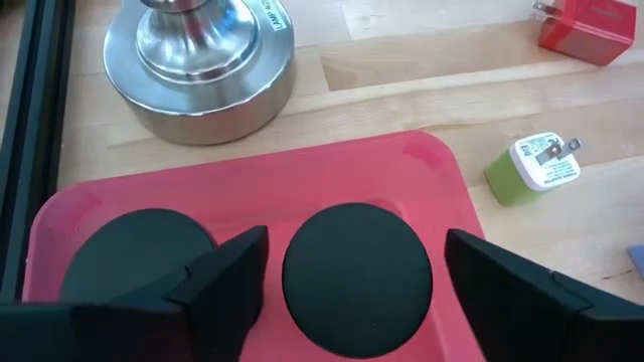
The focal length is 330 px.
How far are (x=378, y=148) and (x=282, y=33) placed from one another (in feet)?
0.382

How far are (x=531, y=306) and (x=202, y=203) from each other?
6.19 inches

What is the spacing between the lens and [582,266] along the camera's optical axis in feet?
0.677

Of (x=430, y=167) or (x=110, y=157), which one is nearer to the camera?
(x=430, y=167)

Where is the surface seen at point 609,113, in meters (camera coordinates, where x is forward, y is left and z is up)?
(0.252, -0.223, 0.056)

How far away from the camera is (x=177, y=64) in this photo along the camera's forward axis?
19.8cm

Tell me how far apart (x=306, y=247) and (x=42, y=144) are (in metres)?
0.209

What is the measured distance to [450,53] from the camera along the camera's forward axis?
26.6 cm

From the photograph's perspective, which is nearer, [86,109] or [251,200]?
[251,200]

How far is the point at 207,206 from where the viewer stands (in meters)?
0.185

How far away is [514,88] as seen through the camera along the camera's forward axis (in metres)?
0.257

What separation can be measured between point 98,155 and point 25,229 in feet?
0.196

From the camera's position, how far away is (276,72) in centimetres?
20.9

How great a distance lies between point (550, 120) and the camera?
24.7 centimetres

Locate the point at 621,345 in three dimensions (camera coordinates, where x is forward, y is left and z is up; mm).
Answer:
(49, -45, -24)

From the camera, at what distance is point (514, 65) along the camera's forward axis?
26.5 cm

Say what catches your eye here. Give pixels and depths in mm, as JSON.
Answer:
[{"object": "green-and-white plug block", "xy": [532, 168], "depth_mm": 188}, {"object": "shallow pink-red plastic tray", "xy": [423, 172], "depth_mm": 175}]

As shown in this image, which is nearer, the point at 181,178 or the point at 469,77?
the point at 181,178
